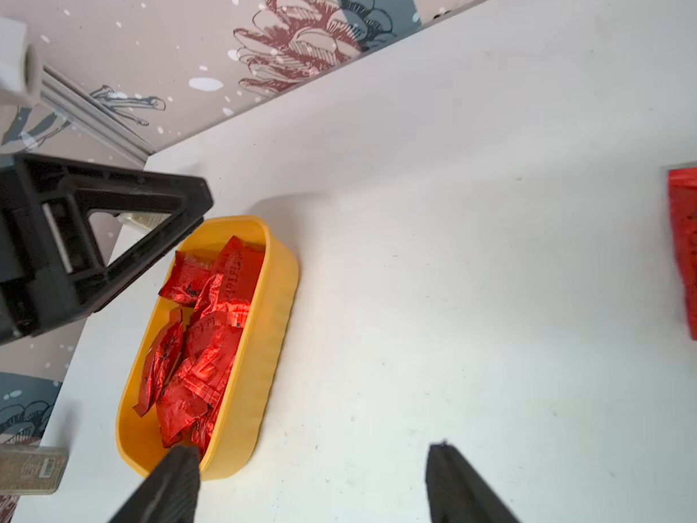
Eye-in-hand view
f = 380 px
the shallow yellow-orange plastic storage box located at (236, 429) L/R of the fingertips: left
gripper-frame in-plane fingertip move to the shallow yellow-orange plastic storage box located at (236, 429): 0.064 metres left and 0.196 metres down
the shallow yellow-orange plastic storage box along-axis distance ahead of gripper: 0.169 metres
